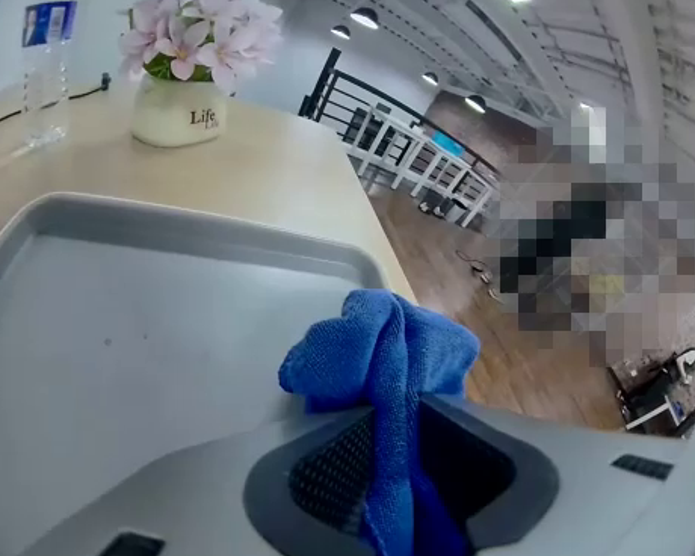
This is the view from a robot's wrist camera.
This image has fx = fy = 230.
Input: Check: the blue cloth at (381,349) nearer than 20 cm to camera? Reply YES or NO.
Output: YES.
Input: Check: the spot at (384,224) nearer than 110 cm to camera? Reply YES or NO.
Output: NO.
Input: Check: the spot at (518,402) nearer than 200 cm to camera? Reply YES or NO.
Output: YES.
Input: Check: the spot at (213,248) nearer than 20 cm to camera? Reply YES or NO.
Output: YES.
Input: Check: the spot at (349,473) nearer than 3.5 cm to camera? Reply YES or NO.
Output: NO.
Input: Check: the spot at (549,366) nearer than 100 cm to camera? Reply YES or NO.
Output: NO.
